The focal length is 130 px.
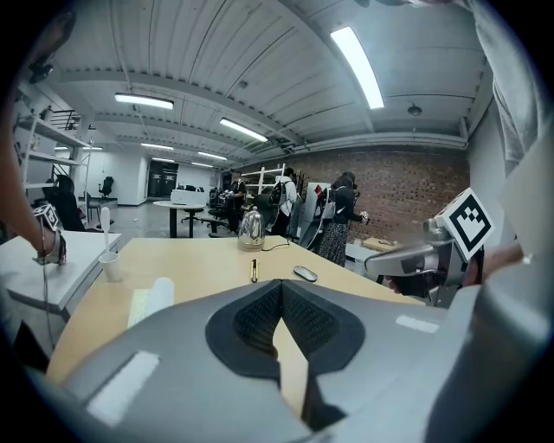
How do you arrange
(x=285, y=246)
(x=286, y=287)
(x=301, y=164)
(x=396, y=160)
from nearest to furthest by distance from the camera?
(x=286, y=287), (x=285, y=246), (x=396, y=160), (x=301, y=164)

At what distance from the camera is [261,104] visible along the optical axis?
6.787 feet

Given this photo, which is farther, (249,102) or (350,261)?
(350,261)

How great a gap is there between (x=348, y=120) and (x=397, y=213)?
207.5 centimetres

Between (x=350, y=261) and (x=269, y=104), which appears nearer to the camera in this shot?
(x=269, y=104)

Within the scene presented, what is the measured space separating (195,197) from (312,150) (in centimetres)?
294.5

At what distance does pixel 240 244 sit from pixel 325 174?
303.5cm

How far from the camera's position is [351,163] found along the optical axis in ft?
8.658

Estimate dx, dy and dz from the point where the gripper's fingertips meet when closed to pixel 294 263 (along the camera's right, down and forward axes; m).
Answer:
(0.070, 0.170, 0.517)

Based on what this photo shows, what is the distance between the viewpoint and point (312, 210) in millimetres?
2705

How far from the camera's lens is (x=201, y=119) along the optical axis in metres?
2.597

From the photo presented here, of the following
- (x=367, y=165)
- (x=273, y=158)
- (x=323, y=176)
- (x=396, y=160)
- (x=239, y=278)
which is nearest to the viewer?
(x=239, y=278)

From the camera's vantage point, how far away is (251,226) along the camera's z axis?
2.253 ft

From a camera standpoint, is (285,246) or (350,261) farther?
(350,261)

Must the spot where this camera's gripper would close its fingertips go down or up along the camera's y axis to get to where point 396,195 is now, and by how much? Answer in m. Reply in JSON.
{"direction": "up", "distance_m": 0.499}

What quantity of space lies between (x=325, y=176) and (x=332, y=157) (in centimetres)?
48.8

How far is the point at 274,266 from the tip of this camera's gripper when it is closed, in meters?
0.483

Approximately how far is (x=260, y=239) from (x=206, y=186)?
5419 mm

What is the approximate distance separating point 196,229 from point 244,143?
316.5cm

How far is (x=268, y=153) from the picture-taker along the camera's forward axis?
415.7 centimetres

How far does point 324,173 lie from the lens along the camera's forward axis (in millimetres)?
3126

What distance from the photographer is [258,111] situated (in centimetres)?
229.7

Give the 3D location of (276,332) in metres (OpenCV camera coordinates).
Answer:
(-0.006, 0.266, 0.247)

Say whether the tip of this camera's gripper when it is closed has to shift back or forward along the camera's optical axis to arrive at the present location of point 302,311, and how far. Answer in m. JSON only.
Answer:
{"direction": "back", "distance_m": 0.030}

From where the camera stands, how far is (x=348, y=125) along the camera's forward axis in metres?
2.260

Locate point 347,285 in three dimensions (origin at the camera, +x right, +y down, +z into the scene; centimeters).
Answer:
(28.1, 27.4, 46.9)

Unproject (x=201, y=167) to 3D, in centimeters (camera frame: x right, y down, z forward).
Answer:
(-322.6, -212.5, 477.5)
